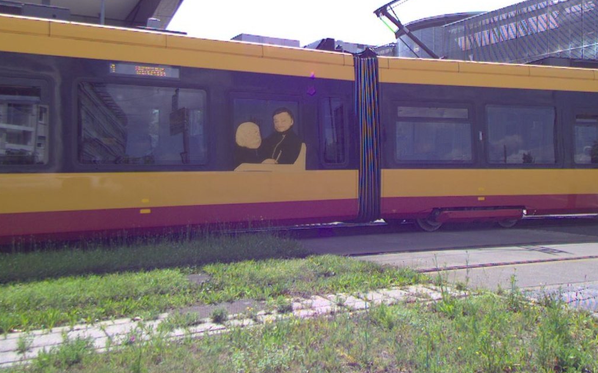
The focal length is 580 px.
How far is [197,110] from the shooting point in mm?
11597

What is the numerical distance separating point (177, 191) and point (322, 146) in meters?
2.70

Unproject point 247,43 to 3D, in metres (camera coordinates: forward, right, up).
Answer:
(9.62, -0.87, 2.32)

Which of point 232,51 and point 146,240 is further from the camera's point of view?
point 232,51

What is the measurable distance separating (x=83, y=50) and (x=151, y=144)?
1.64m

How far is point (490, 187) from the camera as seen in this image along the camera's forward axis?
11.6 metres

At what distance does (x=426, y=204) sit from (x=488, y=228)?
1244 millimetres

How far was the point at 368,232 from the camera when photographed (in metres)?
10.4

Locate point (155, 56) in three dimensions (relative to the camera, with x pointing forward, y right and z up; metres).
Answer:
(8.84, -2.20, 1.92)

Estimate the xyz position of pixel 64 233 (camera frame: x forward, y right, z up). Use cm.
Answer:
(839, -332, -63)

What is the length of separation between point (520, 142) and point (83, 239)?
897cm

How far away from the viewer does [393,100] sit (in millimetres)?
11063

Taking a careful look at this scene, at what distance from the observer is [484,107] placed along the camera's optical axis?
11505 mm

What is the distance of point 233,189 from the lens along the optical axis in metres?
9.49

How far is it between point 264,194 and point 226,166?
0.83 m

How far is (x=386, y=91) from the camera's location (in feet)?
36.3

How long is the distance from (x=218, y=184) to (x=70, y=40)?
2997mm

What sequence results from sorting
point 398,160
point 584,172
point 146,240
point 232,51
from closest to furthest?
point 146,240 < point 232,51 < point 398,160 < point 584,172

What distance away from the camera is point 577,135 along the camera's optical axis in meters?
12.0

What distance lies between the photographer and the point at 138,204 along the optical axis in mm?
8752

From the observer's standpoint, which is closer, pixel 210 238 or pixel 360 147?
pixel 210 238

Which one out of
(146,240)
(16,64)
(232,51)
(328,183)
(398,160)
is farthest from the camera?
(398,160)
